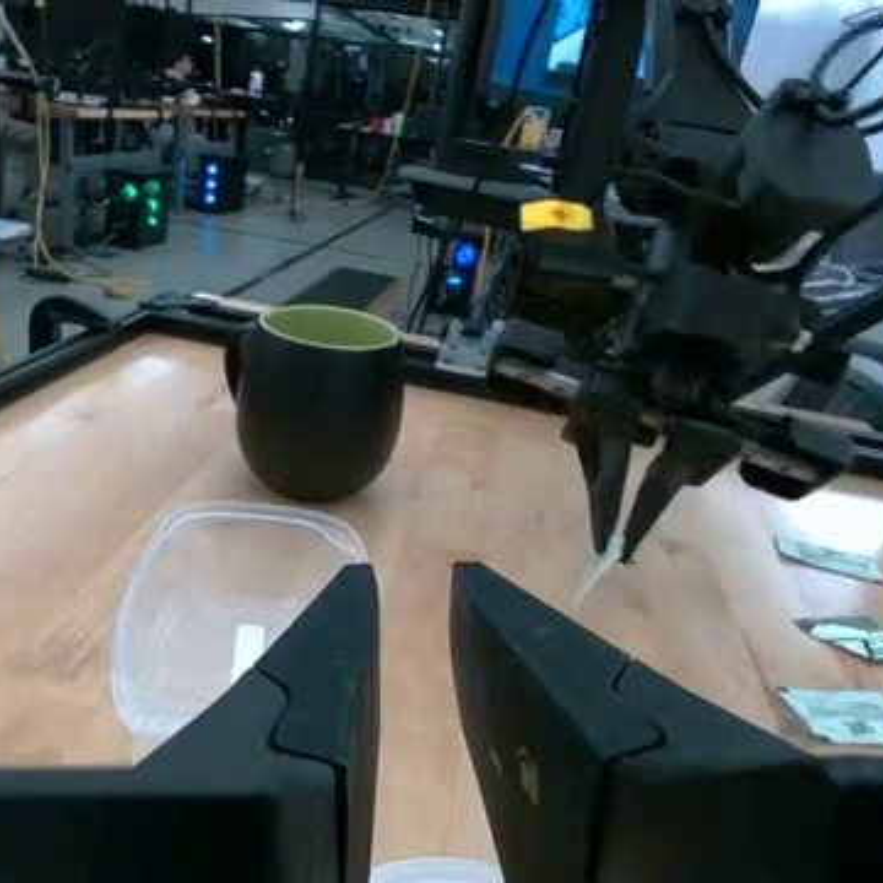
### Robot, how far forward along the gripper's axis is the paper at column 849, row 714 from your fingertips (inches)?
8.2 in in the pointing direction.

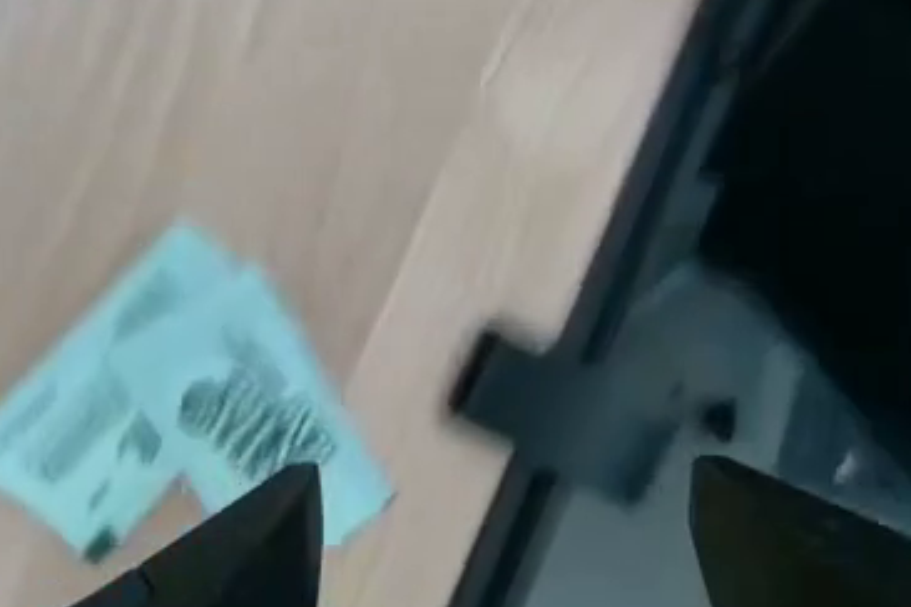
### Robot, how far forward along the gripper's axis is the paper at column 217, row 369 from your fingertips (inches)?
2.6 in in the pointing direction.

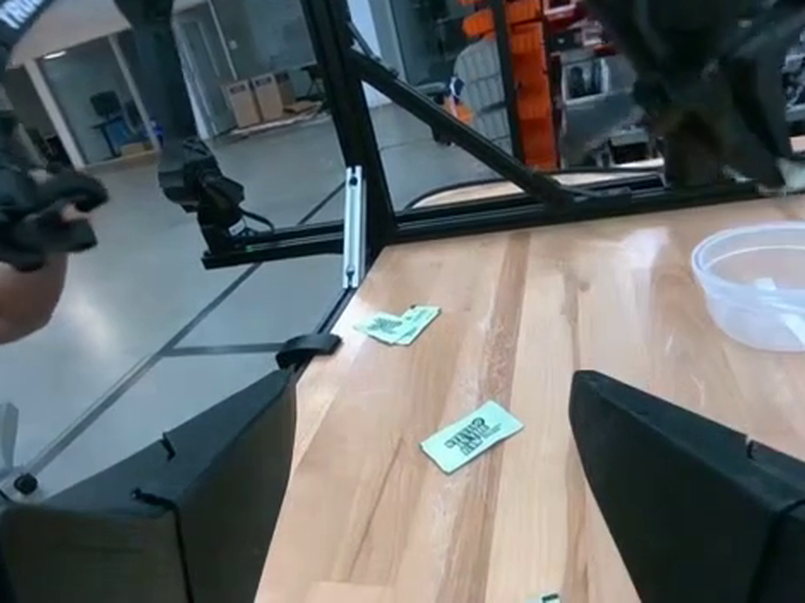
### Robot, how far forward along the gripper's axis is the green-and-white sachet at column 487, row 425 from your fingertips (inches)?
8.6 in in the pointing direction.

